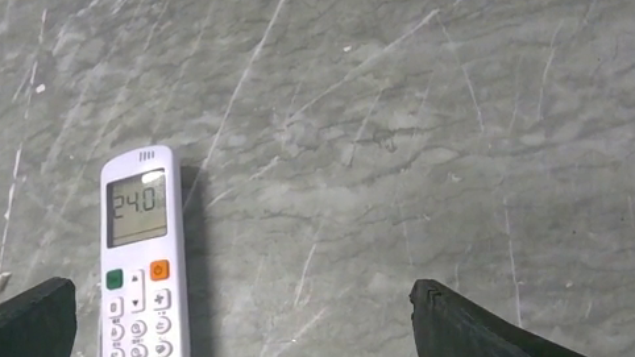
lateral delta fingertips to the remote
In mm, please. No need to be exact. Don't use digits.
Answer:
Fifty millimetres left
How far is the remote from me, looking through this camera (mm)? No need to be exact. Don't use digits.
Answer:
Two hundred seventy-two millimetres
